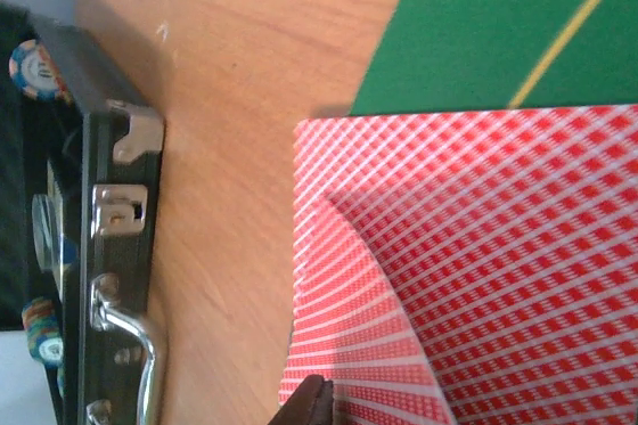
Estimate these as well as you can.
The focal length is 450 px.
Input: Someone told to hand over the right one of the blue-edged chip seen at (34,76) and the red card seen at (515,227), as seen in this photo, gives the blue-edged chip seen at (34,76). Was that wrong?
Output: yes
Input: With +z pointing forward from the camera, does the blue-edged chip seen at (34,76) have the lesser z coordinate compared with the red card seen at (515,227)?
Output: no
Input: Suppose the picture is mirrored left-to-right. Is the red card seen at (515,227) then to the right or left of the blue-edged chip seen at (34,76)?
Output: left
